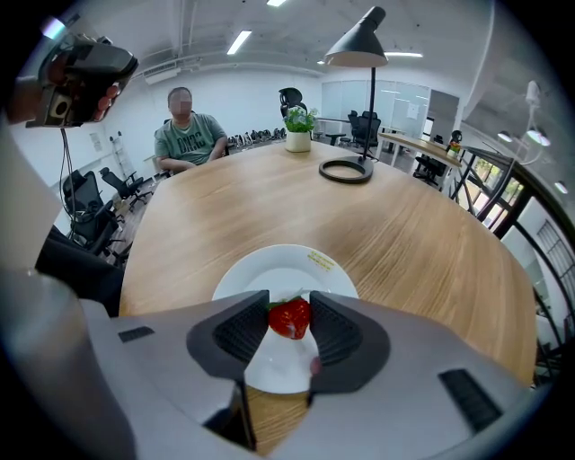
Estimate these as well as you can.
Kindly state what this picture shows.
The picture shows a gripper holding a red object that resembles a strawberry over a white plate on a wooden table in an office-like room, with a seated person in the background.
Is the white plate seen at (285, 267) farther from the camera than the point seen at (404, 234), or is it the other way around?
the point seen at (404, 234)
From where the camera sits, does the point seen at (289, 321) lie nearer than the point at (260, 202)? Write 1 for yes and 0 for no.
1
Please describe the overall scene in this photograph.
A gripper holds a red strawberry-like object above a white plate on a wooden table, with a dark desk lamp and a potted plant farther back. A person in a green T-shirt sits on the far side of the table. The surroundings appear to be a bright office with white walls, black chairs and ceiling lights.
